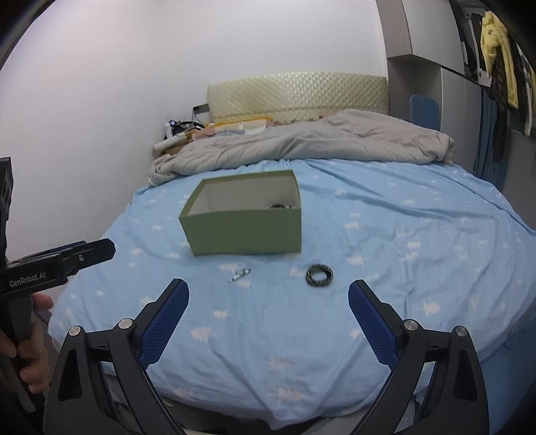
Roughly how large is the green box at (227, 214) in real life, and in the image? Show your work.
Actual span ≈ 23.7 cm
Opposite edges: (178, 217), (301, 210)
Span in the image = √((301 - 178)² + (217 - 210)²) = 123 px
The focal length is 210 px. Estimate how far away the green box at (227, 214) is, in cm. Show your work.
Distance from the camera = focal length × actual span / span in the image = 210 × 23.7 / 123 = 40.5 cm
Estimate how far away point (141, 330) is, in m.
0.06
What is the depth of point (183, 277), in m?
0.40
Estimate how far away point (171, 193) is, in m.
0.77
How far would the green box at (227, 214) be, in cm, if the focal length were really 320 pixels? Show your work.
Distance from the camera = focal length × actual span / span in the image = 320 × 23.7 / 123 = 61.7 cm
